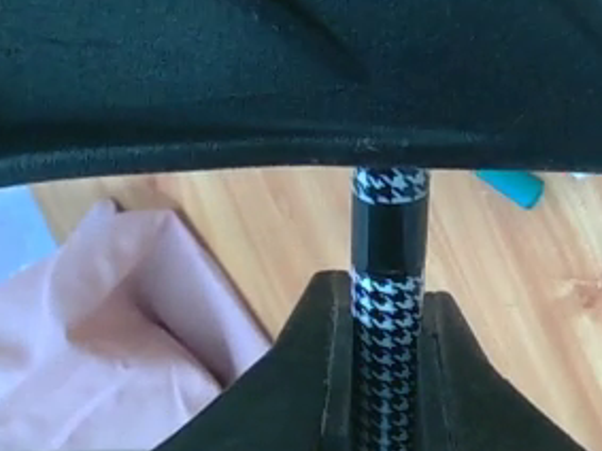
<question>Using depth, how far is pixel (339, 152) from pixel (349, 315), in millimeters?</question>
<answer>32 mm</answer>
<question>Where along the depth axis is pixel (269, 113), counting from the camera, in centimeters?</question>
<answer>9.7 cm</answer>
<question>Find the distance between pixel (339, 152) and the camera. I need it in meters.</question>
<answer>0.096 m</answer>
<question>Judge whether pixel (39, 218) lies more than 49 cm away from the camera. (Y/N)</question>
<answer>Y</answer>
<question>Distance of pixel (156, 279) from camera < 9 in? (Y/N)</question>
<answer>N</answer>
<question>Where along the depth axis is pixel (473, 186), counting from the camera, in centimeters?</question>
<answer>37.7 cm</answer>
